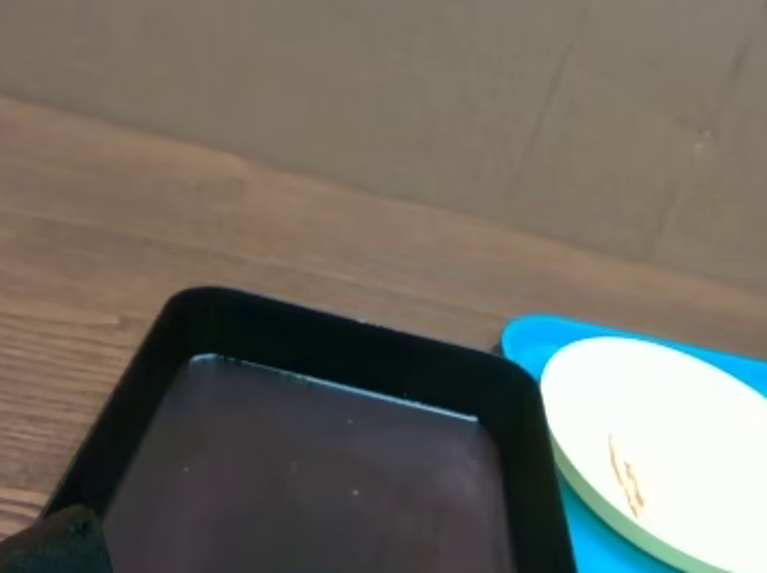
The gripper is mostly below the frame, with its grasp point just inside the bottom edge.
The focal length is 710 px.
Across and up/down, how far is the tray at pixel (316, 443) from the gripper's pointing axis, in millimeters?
left by 64 mm / down by 137 mm

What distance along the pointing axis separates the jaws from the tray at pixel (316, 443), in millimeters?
197 mm

